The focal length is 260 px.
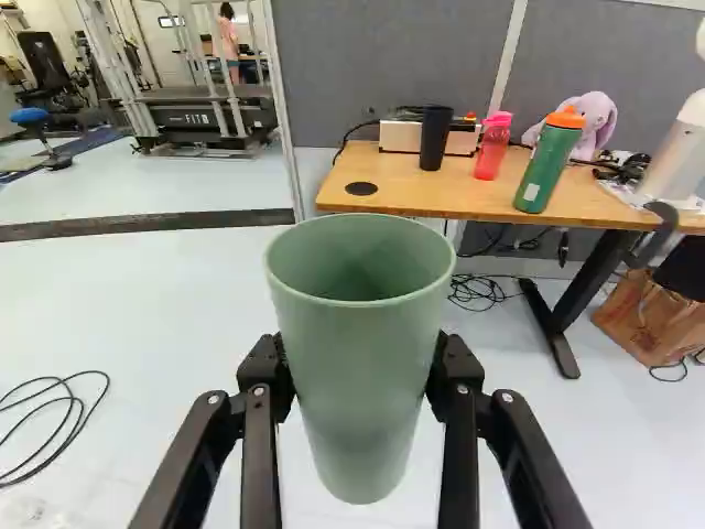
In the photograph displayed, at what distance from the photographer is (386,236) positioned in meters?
0.142

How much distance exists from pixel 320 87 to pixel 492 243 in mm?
1106

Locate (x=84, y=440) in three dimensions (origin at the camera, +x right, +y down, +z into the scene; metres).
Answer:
(-0.954, 0.567, 0.869)

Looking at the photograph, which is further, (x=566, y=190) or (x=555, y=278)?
(x=555, y=278)

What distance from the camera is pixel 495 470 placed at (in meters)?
0.787

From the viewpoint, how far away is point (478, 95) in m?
1.003

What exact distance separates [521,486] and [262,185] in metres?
2.716

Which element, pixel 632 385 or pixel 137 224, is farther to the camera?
pixel 137 224

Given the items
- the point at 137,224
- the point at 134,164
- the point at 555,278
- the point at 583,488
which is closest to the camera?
the point at 583,488

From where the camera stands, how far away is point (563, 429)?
905 mm

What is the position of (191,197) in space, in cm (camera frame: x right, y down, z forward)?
(-147.2, -67.1, 225.9)

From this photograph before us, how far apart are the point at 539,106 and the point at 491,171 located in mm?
522

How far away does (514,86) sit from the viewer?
3.181 ft

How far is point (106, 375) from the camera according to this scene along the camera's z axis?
3.448ft

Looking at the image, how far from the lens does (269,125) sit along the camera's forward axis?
9.574 ft

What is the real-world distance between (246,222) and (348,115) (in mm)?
1199

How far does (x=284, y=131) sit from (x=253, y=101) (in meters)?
2.065

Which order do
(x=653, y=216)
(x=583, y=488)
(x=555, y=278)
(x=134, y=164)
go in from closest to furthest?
(x=653, y=216)
(x=583, y=488)
(x=555, y=278)
(x=134, y=164)

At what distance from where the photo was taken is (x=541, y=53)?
0.897 m

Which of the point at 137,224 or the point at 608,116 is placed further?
the point at 137,224

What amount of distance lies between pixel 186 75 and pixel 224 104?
429.2cm

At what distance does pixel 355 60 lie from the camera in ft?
3.201

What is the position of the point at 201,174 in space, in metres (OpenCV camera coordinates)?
(-1.637, -1.028, 2.666)
